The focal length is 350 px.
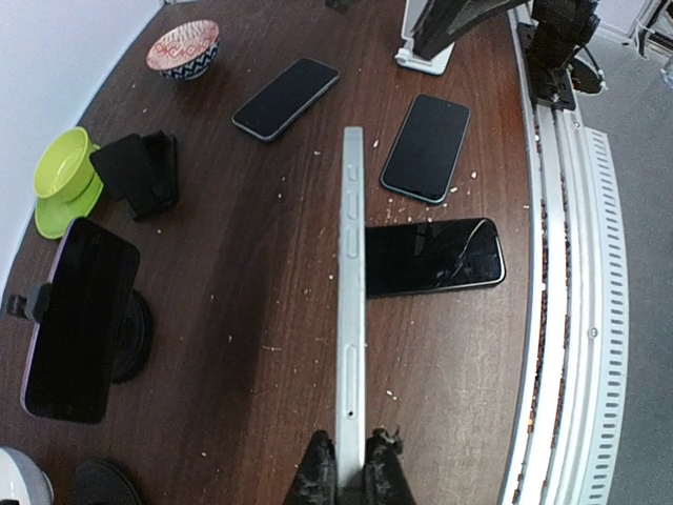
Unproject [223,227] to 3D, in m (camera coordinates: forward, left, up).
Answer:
(0.370, 0.134, 0.039)

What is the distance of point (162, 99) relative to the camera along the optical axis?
1.479 feet

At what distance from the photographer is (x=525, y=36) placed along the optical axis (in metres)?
0.437

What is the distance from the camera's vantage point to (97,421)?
20.2 cm

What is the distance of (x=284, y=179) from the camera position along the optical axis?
1.260 ft

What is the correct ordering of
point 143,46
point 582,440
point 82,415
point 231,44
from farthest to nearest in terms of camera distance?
1. point 143,46
2. point 231,44
3. point 582,440
4. point 82,415

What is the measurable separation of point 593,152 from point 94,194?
0.671 metres

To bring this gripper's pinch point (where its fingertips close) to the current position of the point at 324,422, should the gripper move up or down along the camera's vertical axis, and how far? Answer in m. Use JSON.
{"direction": "down", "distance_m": 0.092}

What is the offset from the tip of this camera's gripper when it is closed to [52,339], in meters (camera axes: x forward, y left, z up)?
(0.084, 0.198, 0.002)

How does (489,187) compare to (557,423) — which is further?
(489,187)

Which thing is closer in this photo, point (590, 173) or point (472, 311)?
point (472, 311)

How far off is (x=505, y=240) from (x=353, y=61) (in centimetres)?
31.7

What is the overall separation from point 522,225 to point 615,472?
0.292 metres

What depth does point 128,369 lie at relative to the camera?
313 mm

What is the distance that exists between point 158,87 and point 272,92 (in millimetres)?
214

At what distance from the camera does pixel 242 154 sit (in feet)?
1.314

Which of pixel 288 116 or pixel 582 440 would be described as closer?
pixel 582 440

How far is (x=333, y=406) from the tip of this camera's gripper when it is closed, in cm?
22.6

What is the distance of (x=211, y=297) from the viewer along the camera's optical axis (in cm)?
34.6

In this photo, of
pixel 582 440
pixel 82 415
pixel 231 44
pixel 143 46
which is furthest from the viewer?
pixel 143 46

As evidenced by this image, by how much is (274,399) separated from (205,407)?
0.240 feet

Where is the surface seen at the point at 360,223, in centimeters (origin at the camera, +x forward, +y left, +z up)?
(11.0, -0.4, 1.3)

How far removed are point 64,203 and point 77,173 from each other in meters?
0.077

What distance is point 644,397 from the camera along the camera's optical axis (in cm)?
27.2

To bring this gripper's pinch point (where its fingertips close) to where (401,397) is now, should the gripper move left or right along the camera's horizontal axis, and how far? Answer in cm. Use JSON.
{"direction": "right", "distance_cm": 4.9}

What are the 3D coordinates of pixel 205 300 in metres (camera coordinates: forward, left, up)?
(0.346, 0.145, -0.038)

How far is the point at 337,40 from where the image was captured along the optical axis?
46.0 centimetres
